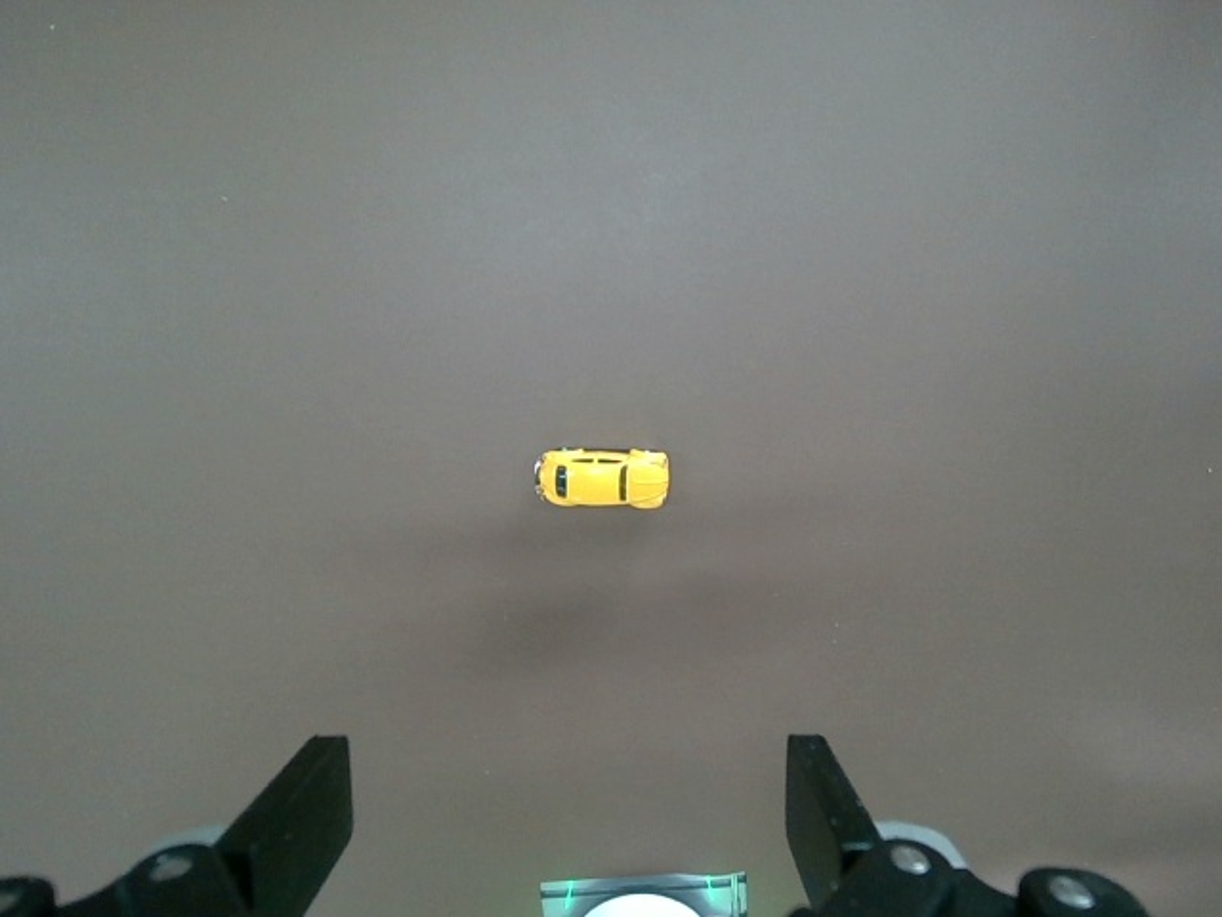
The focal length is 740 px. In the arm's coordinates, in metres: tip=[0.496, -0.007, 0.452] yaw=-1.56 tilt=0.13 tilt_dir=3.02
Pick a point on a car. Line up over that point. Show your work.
Car: pixel (602, 478)
Going straight down, the gripper lands at: (613, 420)
Offset right in the picture ≈ -0.009 m
Offset up in the picture ≈ -0.042 m
Picture right, in the arm's axes = (cos(yaw), sin(yaw)) = (cos(-1.56), sin(-1.56)) = (0.011, -1.000)
Picture up, in the arm's axes = (-sin(yaw), cos(yaw)) = (1.000, 0.011)
Move = offset right × picture right + offset up × picture up = -0.009 × (0.011, -1.000) + (-0.042) × (1.000, 0.011) = (-0.042, 0.009) m
Goal = tip + move = (0.496, -0.007) + (-0.042, 0.009) = (0.454, 0.002) m
Distance to move = √((-0.042)² + 0.009²) = 0.043 m
Lined up before the move (within 0.02 m)? 0.043 ≥ 0.02, so no
